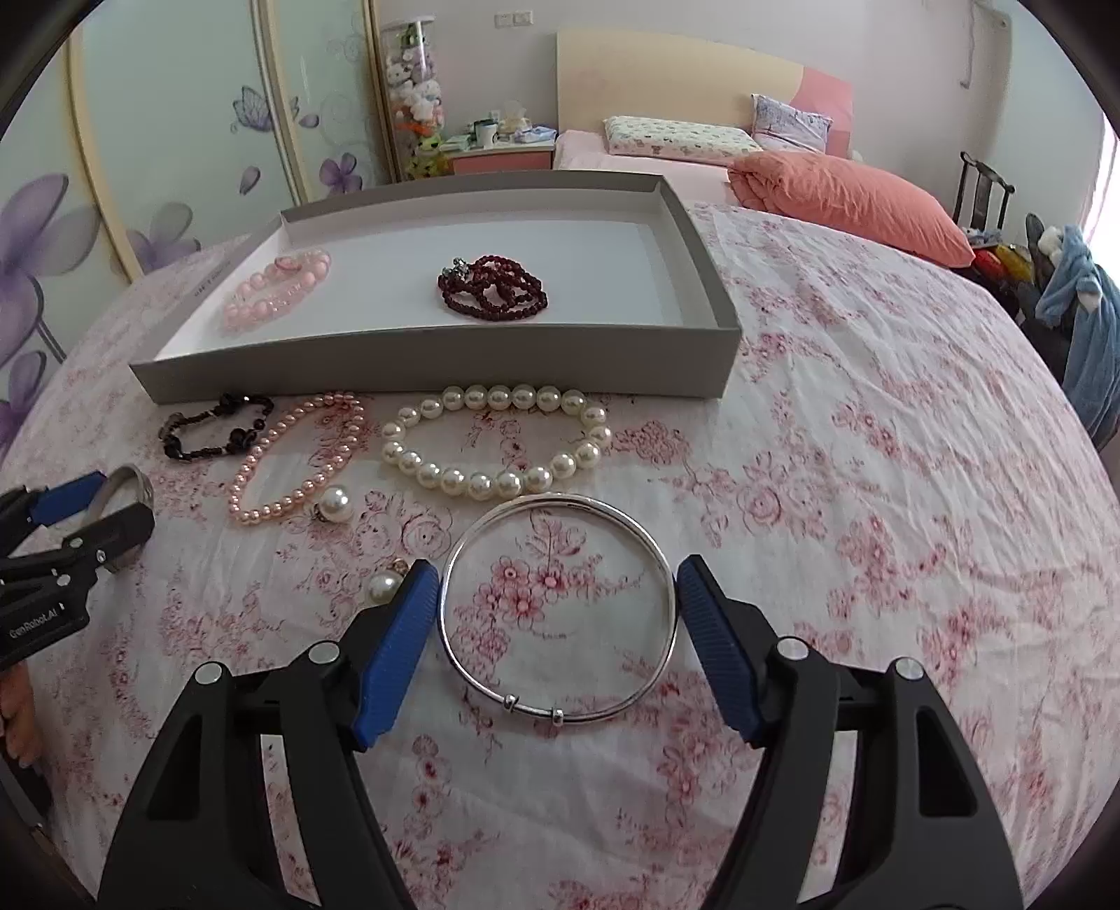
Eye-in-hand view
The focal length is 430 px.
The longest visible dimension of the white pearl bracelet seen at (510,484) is 0.08 m.
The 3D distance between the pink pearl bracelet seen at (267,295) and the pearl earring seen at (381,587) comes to 0.24 m.
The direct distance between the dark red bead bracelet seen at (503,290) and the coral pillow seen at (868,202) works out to 1.13 m.
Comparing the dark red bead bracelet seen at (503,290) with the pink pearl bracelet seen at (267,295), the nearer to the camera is the dark red bead bracelet.
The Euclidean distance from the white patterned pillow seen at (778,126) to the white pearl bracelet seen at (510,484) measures 2.18 m.
